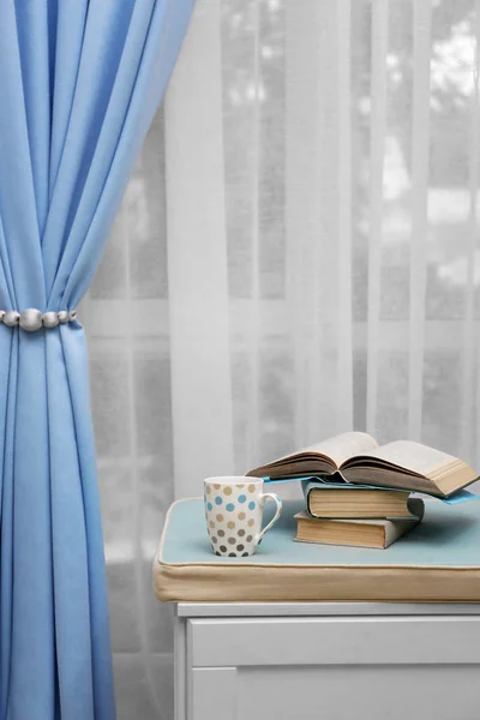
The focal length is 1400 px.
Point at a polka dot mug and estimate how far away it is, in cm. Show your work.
Location: (237, 514)
Opposite edges: (235, 557), (238, 477)
Size in pixels = √((238 − 235)² + (557 − 477)²) = 80 px
True size ≈ 10.1 cm
Depth = focal length × true size / size in pixels = 1400 × 10.1 / 80 = 176.8 cm
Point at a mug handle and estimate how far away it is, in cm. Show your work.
Location: (275, 516)
Opposite edges: (258, 544), (274, 492)
Size in pixels = √((274 − 258)² + (544 − 492)²) = 54 px
True size ≈ 6.9 cm
Depth = focal length × true size / size in pixels = 1400 × 6.9 / 54 = 178.9 cm
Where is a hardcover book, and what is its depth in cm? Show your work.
Location: (352, 531)
Opposite edges: (297, 531), (415, 526)
Size in pixels = √((415 − 297)² + (531 − 526)²) = 118 px
True size ≈ 15.5 cm
Depth = focal length × true size / size in pixels = 1400 × 15.5 / 118 = 183.9 cm
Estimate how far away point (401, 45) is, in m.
2.263
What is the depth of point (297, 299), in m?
2.294
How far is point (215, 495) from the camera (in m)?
1.764
